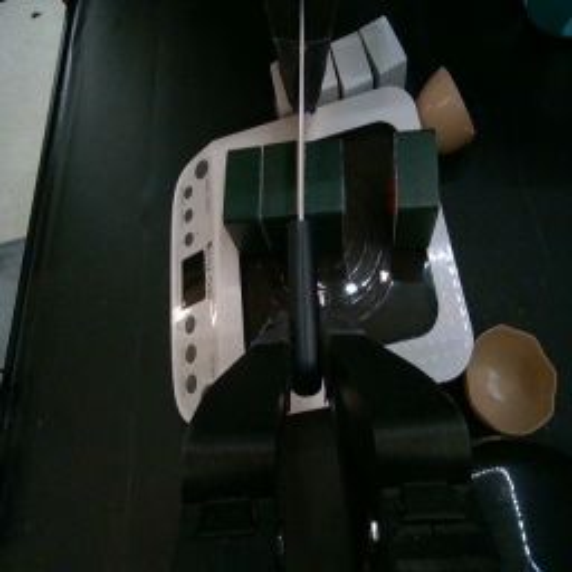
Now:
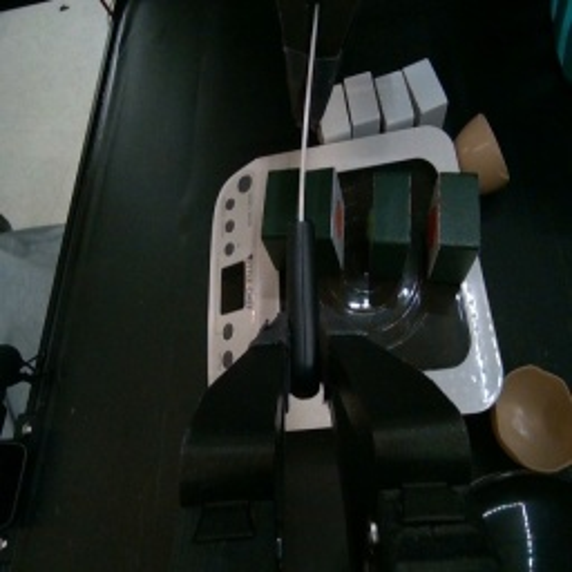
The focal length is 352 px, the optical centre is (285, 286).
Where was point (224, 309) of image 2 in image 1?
[186, 302]
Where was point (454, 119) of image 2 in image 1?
[416, 76]
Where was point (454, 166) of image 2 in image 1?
[416, 125]
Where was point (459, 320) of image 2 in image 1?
[425, 286]
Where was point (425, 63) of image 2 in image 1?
[383, 21]
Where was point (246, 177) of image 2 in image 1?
[203, 162]
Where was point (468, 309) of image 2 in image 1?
[434, 273]
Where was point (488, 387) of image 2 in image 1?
[457, 352]
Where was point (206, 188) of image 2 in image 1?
[167, 179]
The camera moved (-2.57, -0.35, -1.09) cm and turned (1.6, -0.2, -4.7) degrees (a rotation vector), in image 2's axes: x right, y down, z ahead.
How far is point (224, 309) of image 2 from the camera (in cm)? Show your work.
Match in image 1: (186, 302)
Lens distortion: small
Without the rotation = (186, 302) rotated by (-1.6, 0.2, 4.7) degrees = (186, 304)
Shift in x = 186 - 224 = -38 px
Pixels from centre = 186 - 285 = -99 px
Depth = (focal length × move right - pixels from centre × move ahead) / shift = (352 × (-2.57) - (-99) × (-1.09)) / (-38) = (-904.64 - 107.91) / (-38) = -1012.55 / (-38) = 26.6 cm
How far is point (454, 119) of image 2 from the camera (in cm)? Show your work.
Match in image 1: (416, 76)
Lens distortion: small, but non-square pixels can throw off triangulation
Depth by eye ≈ 30.9 cm
